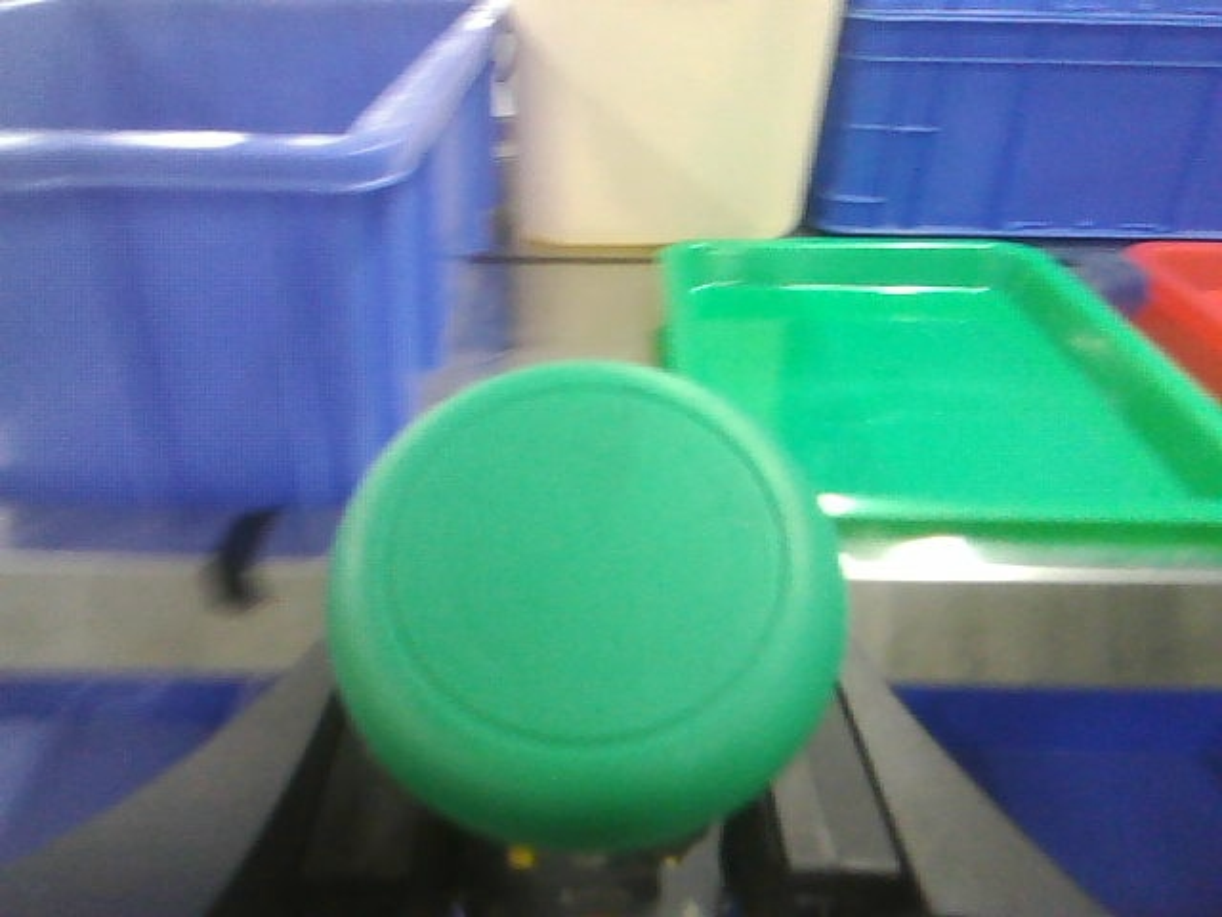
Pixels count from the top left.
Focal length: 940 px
the long blue crate at x=243, y=186 range from camera:
32.9 cm
range the long blue crate at x=243, y=186 to the green button at x=587, y=591:
29.7 cm
true width of the green button at x=587, y=591:
4.1 cm
